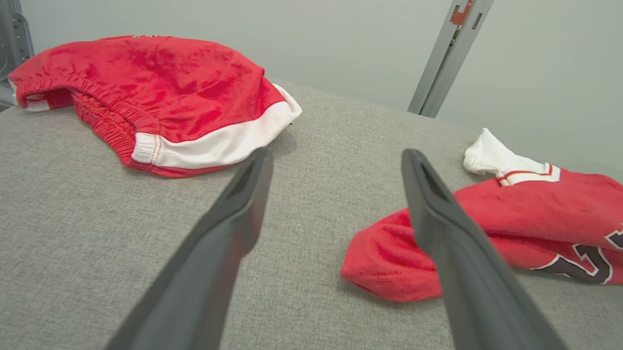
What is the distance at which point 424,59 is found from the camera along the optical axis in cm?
69.3

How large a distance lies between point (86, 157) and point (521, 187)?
14.03 inches

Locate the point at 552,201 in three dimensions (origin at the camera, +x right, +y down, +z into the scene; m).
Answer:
(0.188, 0.021, 0.242)

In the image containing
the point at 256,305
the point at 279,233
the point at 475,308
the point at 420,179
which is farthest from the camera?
the point at 279,233

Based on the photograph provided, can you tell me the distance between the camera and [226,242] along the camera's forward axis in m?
0.076

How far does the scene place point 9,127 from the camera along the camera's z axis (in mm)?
279

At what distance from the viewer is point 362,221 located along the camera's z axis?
0.259m

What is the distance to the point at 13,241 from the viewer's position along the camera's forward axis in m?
0.199

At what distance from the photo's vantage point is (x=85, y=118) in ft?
0.934

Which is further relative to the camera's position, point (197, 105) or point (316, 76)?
point (316, 76)

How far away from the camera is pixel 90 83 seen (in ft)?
0.960

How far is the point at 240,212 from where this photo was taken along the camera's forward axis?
0.268 feet

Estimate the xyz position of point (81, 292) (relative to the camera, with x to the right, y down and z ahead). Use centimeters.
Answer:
(-12.7, 6.5, 18.6)

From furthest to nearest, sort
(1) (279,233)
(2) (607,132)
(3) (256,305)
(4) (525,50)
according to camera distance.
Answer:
(2) (607,132), (4) (525,50), (1) (279,233), (3) (256,305)

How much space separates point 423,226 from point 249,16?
0.714 meters

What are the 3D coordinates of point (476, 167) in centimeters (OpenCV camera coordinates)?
(17.7, -0.8, 33.7)

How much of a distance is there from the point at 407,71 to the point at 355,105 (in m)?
0.352

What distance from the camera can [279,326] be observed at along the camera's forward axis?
19.4 cm

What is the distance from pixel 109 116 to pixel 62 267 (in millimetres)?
143

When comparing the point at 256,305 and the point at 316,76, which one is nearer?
the point at 256,305

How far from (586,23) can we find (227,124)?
78.0cm

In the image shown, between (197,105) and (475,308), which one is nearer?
(475,308)

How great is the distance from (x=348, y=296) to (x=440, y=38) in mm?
641
